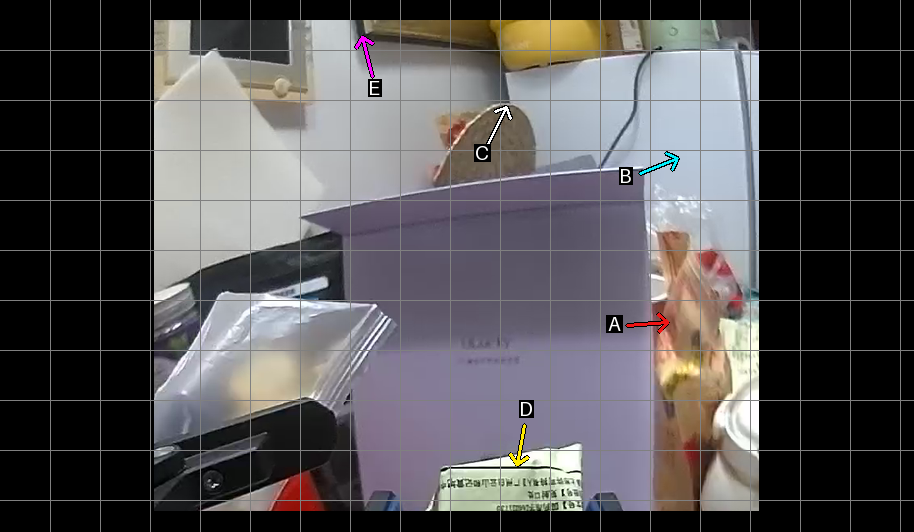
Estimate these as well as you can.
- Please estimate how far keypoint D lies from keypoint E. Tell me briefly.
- Roughly 77.6 centimeters in a straight line.
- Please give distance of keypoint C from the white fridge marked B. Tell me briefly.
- Close to 41.2 centimeters.
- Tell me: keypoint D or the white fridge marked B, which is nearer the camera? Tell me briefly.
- That's keypoint D.
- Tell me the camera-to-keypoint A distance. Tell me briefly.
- I'd say 33.6 centimeters.
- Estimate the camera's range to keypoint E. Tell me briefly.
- That's 74.0 centimeters.
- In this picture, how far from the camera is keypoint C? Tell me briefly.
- 61.7 centimeters, roughly.
